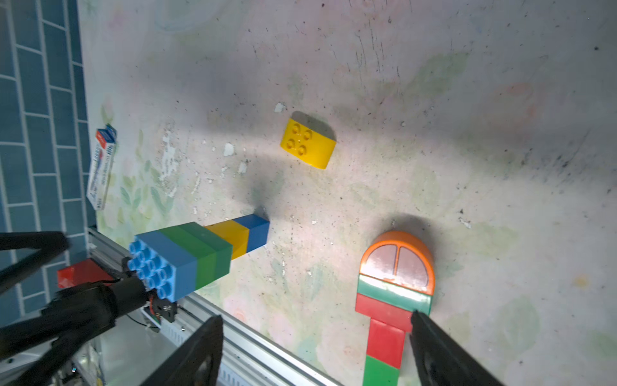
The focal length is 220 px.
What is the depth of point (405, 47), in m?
0.195
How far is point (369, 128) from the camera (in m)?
0.218
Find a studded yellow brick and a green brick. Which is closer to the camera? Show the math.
Studded yellow brick: pixel (305, 143), depth ≈ 23.2 cm
Green brick: pixel (380, 373), depth ≈ 20.7 cm
Compare the depths: 20.7 < 23.2
Answer: green brick
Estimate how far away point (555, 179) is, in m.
0.159
